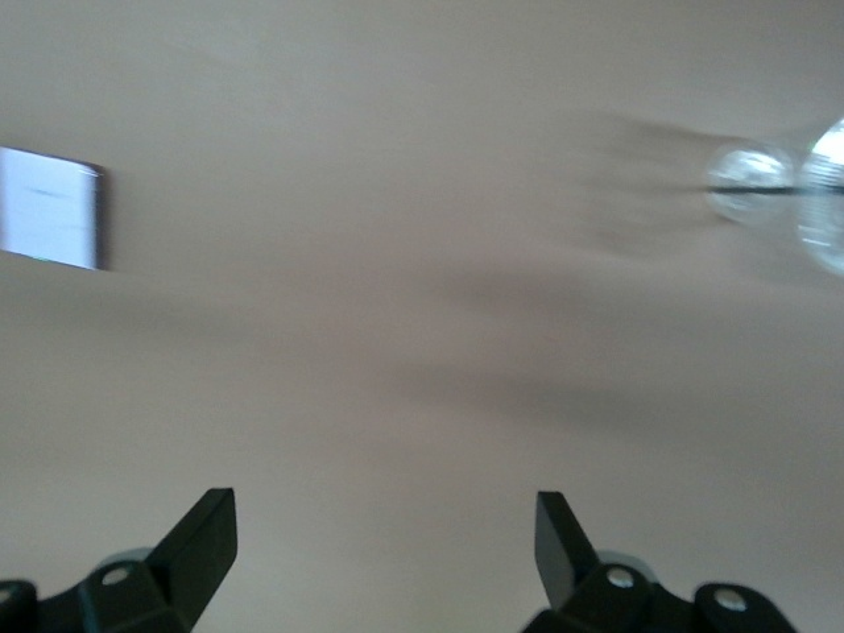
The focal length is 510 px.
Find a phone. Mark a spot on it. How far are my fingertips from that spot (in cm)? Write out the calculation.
Where the fingertips would meet: at (391, 504), depth ≈ 16.4 cm
Phone: at (52, 206), depth ≈ 40.3 cm
Ahead = object depth - fingertip depth = 40.3 - 16.4 = 23.9 cm
Right of the fingertips ≈ -28.7 cm
Down from the fingertips ≈ -14.9 cm
Distance = √(ahead² + right² + down²) = √(23.9² + (-28.7)² + (-14.9)²) = 40.2 cm
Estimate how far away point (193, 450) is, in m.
0.483
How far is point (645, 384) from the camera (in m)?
0.448
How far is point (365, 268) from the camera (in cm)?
42.6
